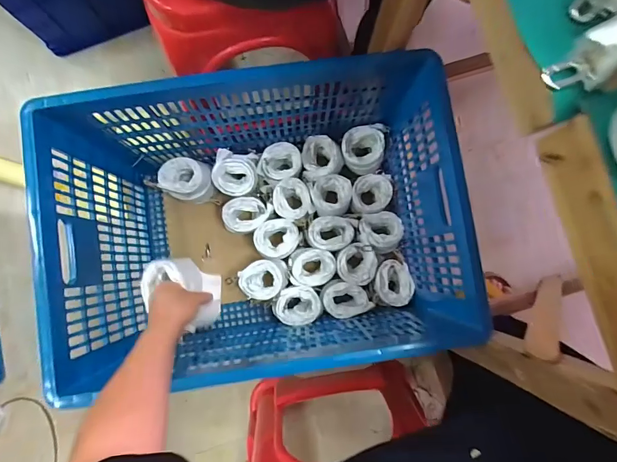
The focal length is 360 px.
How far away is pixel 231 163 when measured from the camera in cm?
83.5

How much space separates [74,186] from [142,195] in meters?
0.29

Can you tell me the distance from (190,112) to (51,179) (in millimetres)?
254

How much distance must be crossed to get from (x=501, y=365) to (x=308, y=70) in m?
0.58

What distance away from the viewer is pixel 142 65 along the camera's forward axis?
1.02m

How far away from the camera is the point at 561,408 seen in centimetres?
40.4

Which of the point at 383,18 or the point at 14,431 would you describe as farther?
the point at 14,431

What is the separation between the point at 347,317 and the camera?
0.83 meters

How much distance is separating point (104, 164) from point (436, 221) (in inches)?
26.97

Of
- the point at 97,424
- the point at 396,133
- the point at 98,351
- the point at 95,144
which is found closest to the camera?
the point at 97,424

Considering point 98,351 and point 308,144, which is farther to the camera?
point 308,144

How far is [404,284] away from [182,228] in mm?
572

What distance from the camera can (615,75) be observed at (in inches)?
10.15

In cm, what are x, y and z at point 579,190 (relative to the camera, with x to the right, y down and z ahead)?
(22.0, -3.3, 29.3)

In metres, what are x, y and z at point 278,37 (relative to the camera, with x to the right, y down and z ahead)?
(-0.053, -0.335, 0.624)

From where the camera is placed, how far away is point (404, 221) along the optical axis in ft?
2.81

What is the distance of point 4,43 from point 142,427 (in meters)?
1.12

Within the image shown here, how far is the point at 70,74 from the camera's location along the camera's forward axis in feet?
3.29

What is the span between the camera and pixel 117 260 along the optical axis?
0.77 m

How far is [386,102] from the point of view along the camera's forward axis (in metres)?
0.78

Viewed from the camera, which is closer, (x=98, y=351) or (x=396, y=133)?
(x=98, y=351)

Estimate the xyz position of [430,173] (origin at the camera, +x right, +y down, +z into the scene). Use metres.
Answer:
(0.223, -0.106, 0.660)

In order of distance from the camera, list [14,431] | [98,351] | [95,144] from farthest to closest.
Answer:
[14,431]
[95,144]
[98,351]
